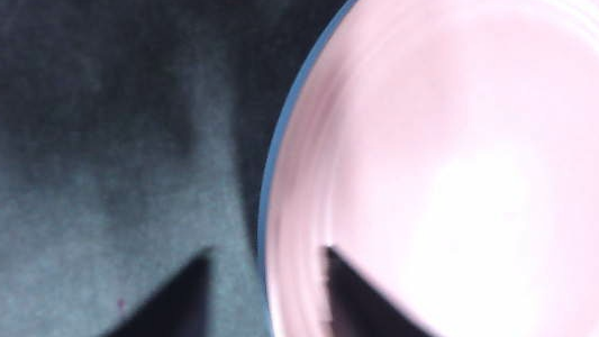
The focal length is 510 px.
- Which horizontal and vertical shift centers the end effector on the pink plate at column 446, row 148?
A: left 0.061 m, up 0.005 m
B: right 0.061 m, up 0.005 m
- B: right 0.061 m, up 0.005 m
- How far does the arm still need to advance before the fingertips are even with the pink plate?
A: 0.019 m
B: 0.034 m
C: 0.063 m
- C: 0.063 m
